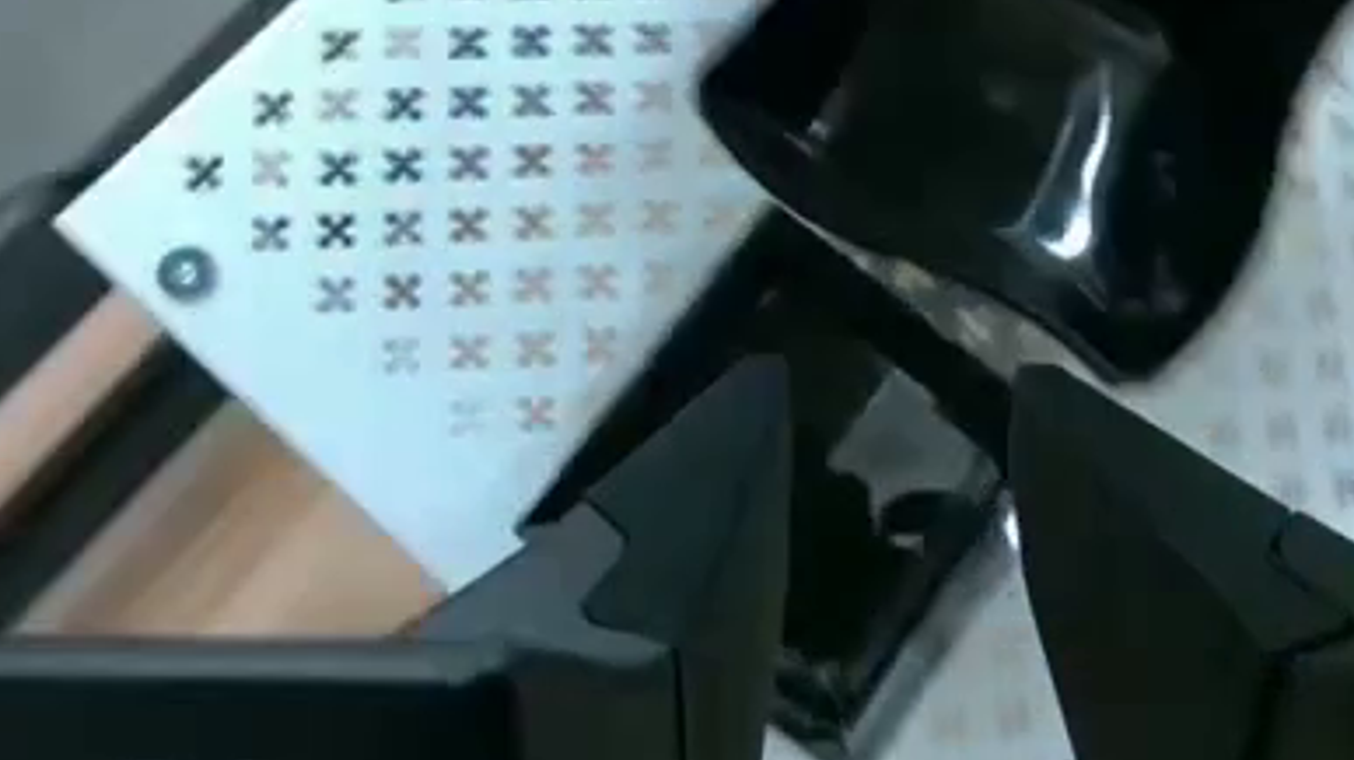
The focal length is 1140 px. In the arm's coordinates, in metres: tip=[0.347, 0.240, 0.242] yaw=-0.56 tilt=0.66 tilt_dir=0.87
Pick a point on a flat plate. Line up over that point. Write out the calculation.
Flat plate: pixel (865, 583)
Spot straight below the gripper: (821, 491)
Offset right in the picture ≈ 0.007 m
Offset up in the picture ≈ -0.015 m
Picture right, in the arm's axes = (cos(yaw), sin(yaw)) = (cos(-0.56), sin(-0.56)) = (0.847, -0.531)
Picture up, in the arm's axes = (-sin(yaw), cos(yaw)) = (0.531, 0.847)
Move = offset right · picture right + offset up · picture up = 0.007 · (0.847, -0.531) + (-0.015) · (0.531, 0.847) = (-0.002, -0.016) m
New position = tip + move = (0.347, 0.240) + (-0.002, -0.016) = (0.345, 0.224) m
Length of the move = √((-0.002)² + (-0.016)²) = 0.016 m
Lined up to begin with (within 0.02 m)? 0.016 < 0.02, so yes
